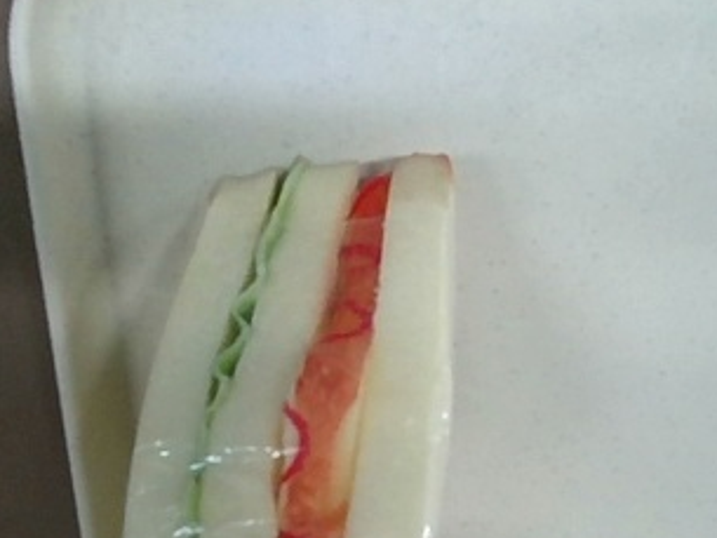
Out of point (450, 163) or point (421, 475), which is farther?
point (450, 163)

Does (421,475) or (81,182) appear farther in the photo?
(81,182)

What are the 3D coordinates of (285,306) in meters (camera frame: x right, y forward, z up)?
(-0.012, 0.148, -0.006)

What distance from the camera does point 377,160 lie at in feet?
0.619

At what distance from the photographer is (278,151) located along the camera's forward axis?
18.8 centimetres

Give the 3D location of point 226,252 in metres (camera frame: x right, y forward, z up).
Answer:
(-0.023, 0.161, 0.002)

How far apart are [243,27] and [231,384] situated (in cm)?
7.8

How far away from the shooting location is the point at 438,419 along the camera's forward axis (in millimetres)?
140

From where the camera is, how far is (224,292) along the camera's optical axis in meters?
0.154

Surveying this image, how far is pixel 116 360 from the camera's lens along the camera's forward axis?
19.5 cm

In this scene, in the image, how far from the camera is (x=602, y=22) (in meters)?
0.187

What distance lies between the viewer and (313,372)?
137mm

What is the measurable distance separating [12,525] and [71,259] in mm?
63

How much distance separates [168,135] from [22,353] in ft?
0.185

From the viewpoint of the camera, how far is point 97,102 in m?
0.185

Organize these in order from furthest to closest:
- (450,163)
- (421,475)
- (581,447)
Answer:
(581,447), (450,163), (421,475)

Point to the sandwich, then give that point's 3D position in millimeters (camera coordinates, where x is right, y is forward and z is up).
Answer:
[295,475], at (-9, 127, -29)

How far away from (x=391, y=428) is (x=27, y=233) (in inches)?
3.80
